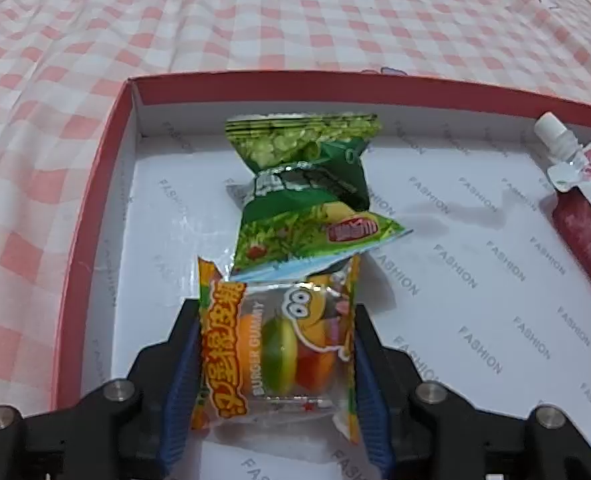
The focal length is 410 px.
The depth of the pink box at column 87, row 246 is 110 millimeters.
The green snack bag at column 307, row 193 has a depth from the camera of 125 millimeters.
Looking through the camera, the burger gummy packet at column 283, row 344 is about 102 millimeters away.
